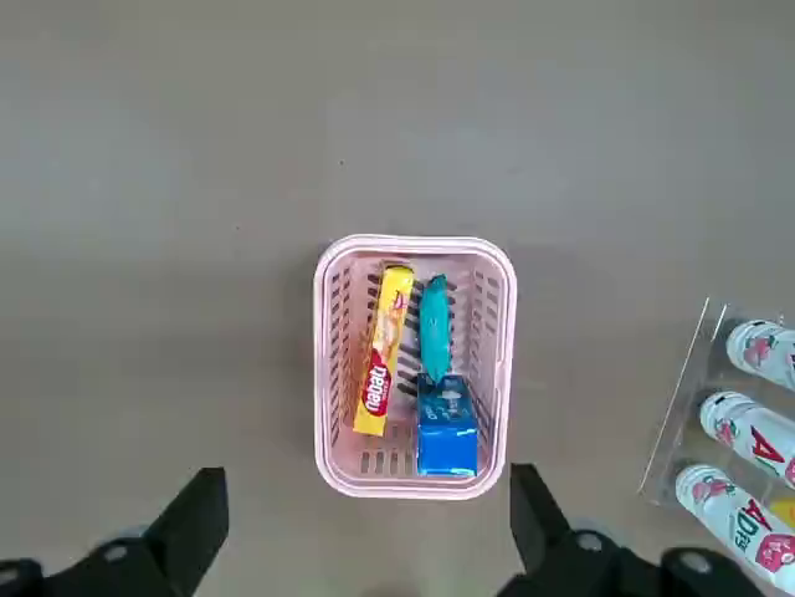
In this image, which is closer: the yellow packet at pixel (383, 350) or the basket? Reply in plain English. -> Between the yellow packet at pixel (383, 350) and the basket, the one that comes first in depth is the basket.
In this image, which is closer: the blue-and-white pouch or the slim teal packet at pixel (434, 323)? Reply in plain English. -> Between the blue-and-white pouch and the slim teal packet at pixel (434, 323), the one that comes first in depth is the blue-and-white pouch.
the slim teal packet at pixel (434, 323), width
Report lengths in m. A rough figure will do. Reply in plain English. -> The slim teal packet at pixel (434, 323) is roughly 0.04 m across.
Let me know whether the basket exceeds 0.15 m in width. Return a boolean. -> True
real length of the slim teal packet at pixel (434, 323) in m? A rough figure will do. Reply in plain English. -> The estimate for the length of the slim teal packet at pixel (434, 323) is 0.13 m.
